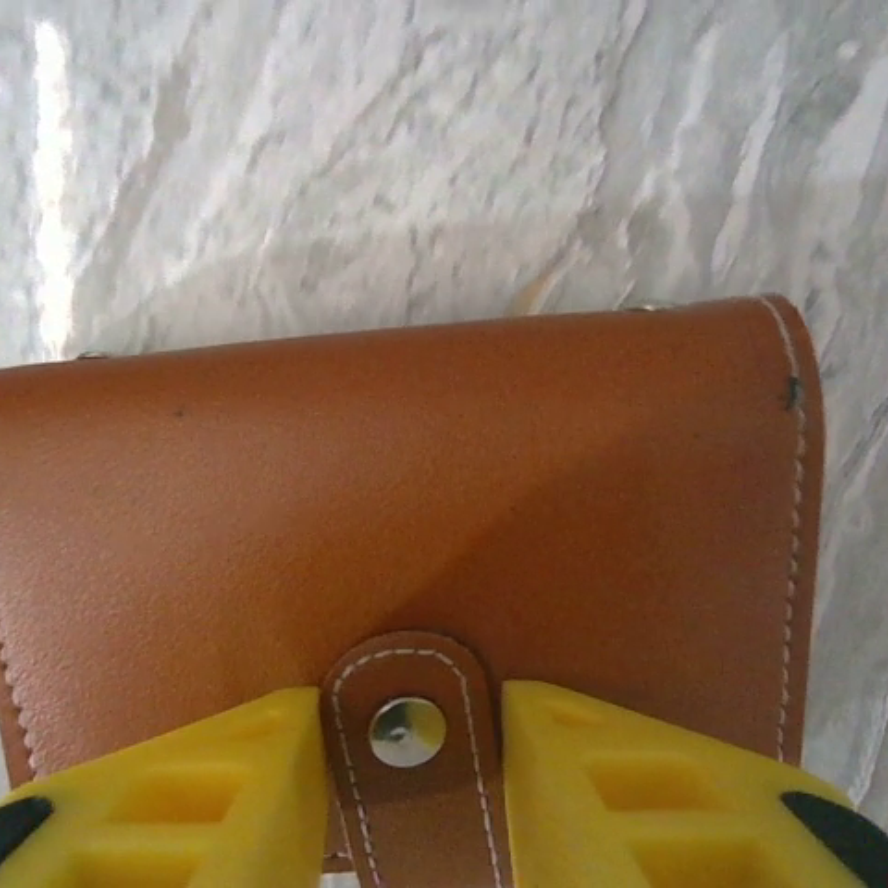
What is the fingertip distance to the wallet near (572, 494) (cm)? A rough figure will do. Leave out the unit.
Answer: 4
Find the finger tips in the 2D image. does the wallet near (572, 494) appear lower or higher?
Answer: higher
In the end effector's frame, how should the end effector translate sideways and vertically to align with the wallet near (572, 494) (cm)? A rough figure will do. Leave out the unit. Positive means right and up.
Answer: 2, 3
